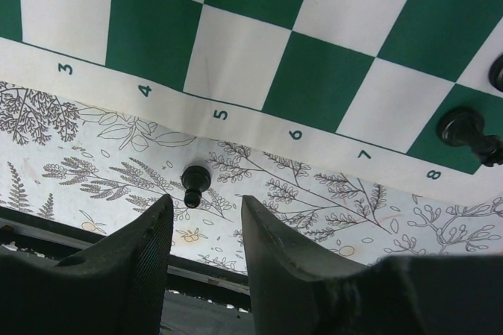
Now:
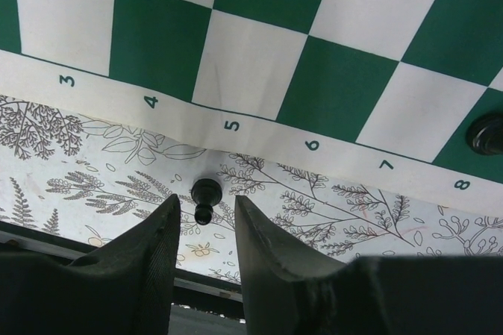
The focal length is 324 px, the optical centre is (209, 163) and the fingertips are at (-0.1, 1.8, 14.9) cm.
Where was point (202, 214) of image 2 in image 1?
[191, 198]
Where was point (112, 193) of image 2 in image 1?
[106, 179]
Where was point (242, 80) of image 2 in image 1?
[231, 72]
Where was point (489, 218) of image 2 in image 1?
[459, 207]
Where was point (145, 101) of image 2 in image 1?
[140, 89]
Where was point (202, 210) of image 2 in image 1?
[191, 194]
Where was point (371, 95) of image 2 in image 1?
[349, 88]
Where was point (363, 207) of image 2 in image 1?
[344, 195]
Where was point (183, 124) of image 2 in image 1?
[175, 113]
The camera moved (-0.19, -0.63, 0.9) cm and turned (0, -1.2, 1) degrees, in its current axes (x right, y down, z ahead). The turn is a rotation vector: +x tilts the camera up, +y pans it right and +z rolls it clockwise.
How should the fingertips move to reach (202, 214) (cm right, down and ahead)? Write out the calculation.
In image 1: (191, 198)
Lens distortion: small
Corrected for the turn = (191, 198) rotated by (0, 1.2, -1) degrees = (198, 198)
Shift in y = 198 − 214 = -16 px
Pixels from centre = 198 − 163 = 35 px
Depth = (focal length × move down − pixels from centre × move ahead) ÷ shift = (324 × (-0.63) − 35 × 0.9) ÷ (-16) = (-204.12 − 31.5) ÷ (-16) = -235.62 ÷ (-16) = 14.7 cm
Right of the camera = (x − centre x) × depth ÷ focal length = (202 − 209) × 14.7 ÷ 324 = -0.3 cm
Down from the camera = (y − centre y) × depth ÷ focal length = (214 − 163) × 14.7 ÷ 324 = 2.3 cm
Offset = (right, down, depth) − fingertips = (-0.3, 2.3, 14.7) − (-0.1, 1.8, 14.9) = (-0.2, 0.5, -0.2) cm
Would closing now pinch that exact spot? yes
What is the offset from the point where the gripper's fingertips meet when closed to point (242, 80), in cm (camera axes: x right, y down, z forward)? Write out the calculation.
In image 1: (231, 72)
Lens distortion: small
Corrected for the turn = (231, 72) rotated by (0, 1.2, -1) degrees = (236, 71)
Shift in y = 71 − 80 = -9 px, too small to triangulate
Depth ≈ 13.1 cm
Right of the camera = (x − centre x) × depth ÷ focal length = (242 − 209) × 13.1 ÷ 324 = 1.3 cm
Down from the camera = (y − centre y) × depth ÷ focal length = (80 − 163) × 13.1 ÷ 324 = -3.4 cm
Offset = (right, down, depth) − fingertips = (1.3, -3.4, 13.1) − (-0.1, 1.8, 14.9) = (1.4, -5.2, -1.8) cm
Would closing now pinch that exact spot? no
